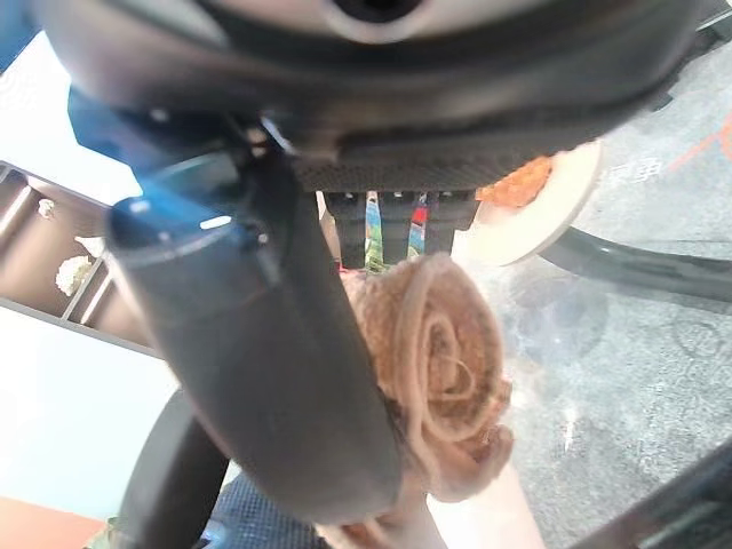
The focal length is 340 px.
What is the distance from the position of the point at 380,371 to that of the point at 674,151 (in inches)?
32.85

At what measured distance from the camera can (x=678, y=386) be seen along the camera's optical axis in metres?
0.45

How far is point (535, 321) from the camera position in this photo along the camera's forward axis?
0.73 m

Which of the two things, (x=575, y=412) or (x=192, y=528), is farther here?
(x=575, y=412)

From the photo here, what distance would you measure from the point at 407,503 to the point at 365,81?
0.11 metres

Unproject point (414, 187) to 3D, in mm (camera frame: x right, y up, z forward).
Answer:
(10, 19, 68)

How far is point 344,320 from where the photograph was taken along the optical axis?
6.2 centimetres

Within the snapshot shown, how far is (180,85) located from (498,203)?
0.43 metres

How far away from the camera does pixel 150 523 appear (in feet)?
0.43

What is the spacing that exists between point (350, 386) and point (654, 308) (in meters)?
0.64

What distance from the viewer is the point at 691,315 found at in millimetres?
477

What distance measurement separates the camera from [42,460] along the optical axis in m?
1.17

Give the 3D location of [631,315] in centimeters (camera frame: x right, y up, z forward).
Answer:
(42.7, -4.9, 55.4)

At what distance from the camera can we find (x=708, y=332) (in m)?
0.45

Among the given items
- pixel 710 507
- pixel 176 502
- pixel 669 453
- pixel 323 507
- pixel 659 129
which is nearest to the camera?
pixel 323 507

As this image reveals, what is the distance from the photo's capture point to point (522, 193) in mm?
405

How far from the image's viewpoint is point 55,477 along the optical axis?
46.12 inches

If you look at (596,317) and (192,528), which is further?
(596,317)

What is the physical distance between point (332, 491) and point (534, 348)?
723 millimetres

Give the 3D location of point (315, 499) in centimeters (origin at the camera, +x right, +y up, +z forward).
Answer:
(-1.0, -4.3, 6.9)

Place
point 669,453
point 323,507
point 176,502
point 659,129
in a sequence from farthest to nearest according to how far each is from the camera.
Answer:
point 659,129 → point 669,453 → point 176,502 → point 323,507

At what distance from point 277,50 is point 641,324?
0.67 metres

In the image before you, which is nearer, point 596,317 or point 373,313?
point 373,313
